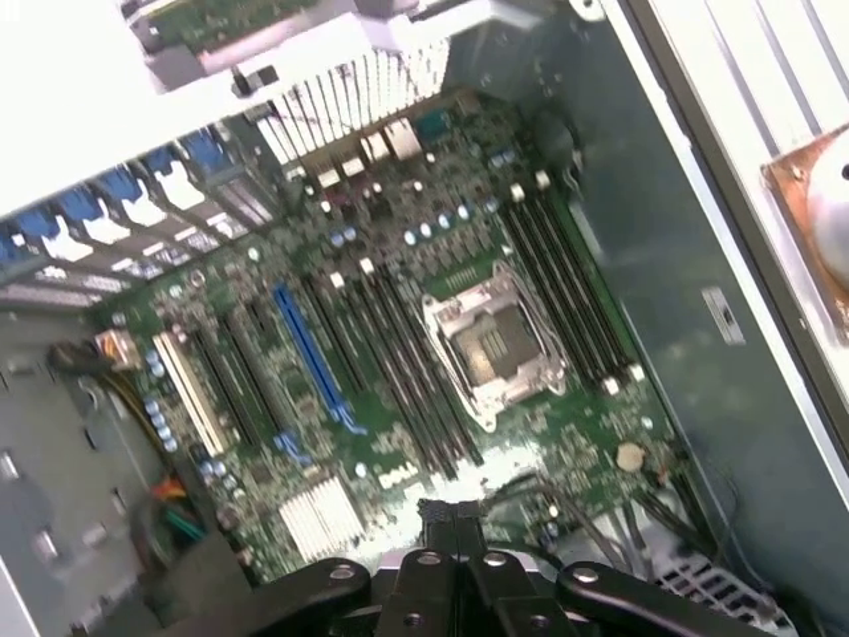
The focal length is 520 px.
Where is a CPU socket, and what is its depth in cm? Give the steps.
Location: (494, 341)
Edge pixels: (467, 289), (523, 397)
Size in the image = √((523 - 467)² + (397 - 289)²) = 122 px
Actual size ≈ 8.5 cm
Distance = focal length · actual size / size in the image = 520 · 8.5 / 122 = 36.2 cm
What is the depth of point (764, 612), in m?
0.306
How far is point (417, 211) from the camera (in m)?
0.366
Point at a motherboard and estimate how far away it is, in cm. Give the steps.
Location: (417, 339)
Edge pixels: (174, 456), (596, 271)
Size in the image = √((596 - 174)² + (456 - 271)²) = 461 px
Actual size ≈ 31.9 cm
Distance = focal length · actual size / size in the image = 520 · 31.9 / 461 = 36.0 cm
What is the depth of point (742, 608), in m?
0.316
